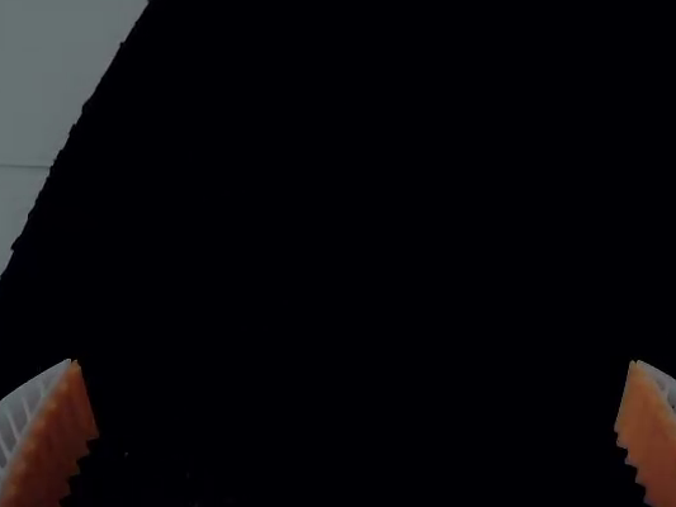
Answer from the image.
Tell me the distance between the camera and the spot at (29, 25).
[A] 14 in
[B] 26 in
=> [A]
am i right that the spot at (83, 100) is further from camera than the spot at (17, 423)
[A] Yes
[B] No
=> [A]
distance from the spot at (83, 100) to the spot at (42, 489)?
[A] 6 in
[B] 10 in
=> [B]
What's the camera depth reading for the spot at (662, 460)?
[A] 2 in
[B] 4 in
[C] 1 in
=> [B]
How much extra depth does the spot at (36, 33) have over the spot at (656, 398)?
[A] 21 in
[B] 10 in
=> [B]
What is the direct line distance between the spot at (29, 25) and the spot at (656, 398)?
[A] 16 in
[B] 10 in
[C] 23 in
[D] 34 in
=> [A]
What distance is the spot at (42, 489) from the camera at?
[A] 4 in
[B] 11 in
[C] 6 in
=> [A]
